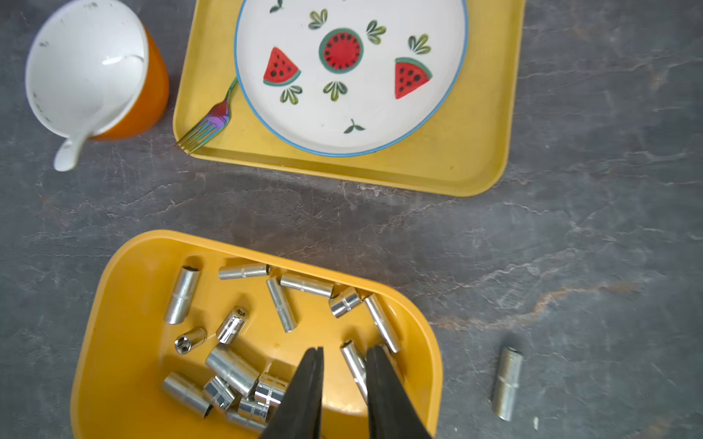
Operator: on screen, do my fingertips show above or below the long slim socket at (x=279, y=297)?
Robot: below
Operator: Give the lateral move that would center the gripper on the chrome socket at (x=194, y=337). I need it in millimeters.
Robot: left 135
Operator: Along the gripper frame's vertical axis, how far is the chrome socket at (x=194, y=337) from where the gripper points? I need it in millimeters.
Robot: down 98
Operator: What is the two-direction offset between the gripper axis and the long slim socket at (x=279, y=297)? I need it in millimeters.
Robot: left 58, down 66
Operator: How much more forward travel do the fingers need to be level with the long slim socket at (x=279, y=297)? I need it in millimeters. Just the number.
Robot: 101
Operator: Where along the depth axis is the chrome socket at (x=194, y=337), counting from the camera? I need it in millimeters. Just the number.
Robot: 218
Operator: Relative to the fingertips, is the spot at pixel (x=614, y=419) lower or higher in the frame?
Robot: lower
